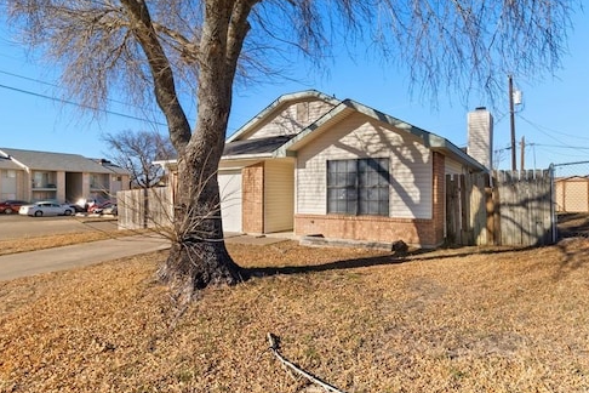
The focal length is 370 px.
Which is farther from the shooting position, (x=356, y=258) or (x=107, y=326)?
(x=356, y=258)

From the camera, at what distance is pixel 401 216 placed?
9.66 metres

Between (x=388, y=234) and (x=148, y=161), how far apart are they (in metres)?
34.4

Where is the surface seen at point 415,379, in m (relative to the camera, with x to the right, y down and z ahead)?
(0.98, 1.48, 2.94)

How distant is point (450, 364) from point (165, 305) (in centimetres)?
348

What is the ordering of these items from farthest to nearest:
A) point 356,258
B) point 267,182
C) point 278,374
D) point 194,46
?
point 267,182 → point 356,258 → point 194,46 → point 278,374

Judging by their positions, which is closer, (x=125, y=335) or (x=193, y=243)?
(x=125, y=335)

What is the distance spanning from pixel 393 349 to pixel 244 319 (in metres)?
1.76

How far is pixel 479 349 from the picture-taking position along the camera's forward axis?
344 centimetres

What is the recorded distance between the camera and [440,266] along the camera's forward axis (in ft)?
23.6

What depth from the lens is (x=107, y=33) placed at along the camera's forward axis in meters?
7.53

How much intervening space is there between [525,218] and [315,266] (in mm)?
5912

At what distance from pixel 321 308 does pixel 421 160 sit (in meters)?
6.03

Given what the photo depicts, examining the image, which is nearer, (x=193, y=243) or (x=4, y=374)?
(x=4, y=374)

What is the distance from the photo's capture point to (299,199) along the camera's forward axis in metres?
11.4

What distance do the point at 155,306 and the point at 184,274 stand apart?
2.17 feet

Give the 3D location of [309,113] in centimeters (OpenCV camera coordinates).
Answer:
(62, -327, 1459)

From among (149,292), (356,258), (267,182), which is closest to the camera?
(149,292)

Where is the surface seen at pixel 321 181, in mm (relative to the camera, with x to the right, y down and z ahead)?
(822, -440, 10898)

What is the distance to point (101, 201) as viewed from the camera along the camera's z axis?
36373 millimetres

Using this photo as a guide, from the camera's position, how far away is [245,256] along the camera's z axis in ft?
28.0

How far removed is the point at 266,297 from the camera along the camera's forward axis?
508cm

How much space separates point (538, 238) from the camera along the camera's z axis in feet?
29.9
